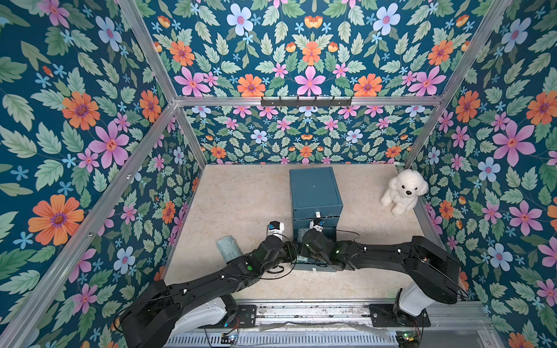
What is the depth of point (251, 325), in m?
0.735
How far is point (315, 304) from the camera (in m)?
0.780
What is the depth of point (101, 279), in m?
0.627
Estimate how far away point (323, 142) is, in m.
1.148
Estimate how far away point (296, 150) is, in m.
1.189
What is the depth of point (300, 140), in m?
1.136
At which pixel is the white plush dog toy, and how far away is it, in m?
(404, 190), 0.907 m
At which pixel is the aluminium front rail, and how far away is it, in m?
(356, 324), 0.738 m
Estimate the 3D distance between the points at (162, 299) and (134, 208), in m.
0.433
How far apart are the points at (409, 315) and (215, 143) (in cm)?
110.9
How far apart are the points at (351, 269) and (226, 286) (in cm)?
34.7
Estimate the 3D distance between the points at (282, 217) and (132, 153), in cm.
62.8
